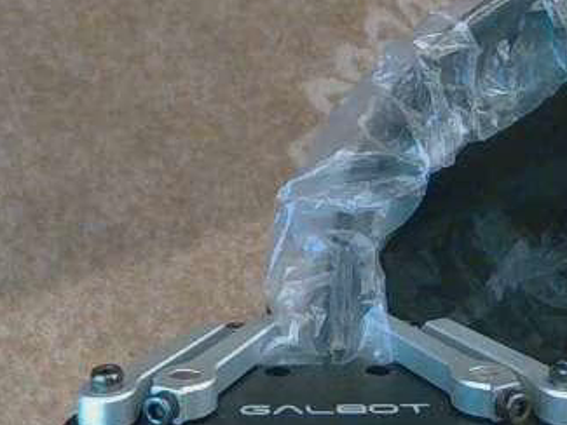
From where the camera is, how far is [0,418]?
423mm

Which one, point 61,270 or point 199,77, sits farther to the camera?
point 199,77

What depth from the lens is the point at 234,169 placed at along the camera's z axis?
1.670 ft

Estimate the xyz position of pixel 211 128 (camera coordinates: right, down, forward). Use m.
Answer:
(-0.054, -0.065, 0.518)

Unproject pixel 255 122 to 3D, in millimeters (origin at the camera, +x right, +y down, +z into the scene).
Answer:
(-21, -70, 527)

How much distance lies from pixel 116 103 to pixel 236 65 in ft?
0.33

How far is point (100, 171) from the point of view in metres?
0.49

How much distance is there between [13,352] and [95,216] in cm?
10.1

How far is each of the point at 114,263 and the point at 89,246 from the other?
0.02 m

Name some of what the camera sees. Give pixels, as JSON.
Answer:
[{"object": "bin", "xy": [501, 54]}]

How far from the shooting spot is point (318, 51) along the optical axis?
56.2cm

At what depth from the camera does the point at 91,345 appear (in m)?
0.45

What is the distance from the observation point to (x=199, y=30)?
54.7 cm

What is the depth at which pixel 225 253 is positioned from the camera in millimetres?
486

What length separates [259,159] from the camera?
1.692ft

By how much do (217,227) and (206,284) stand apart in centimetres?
4.2
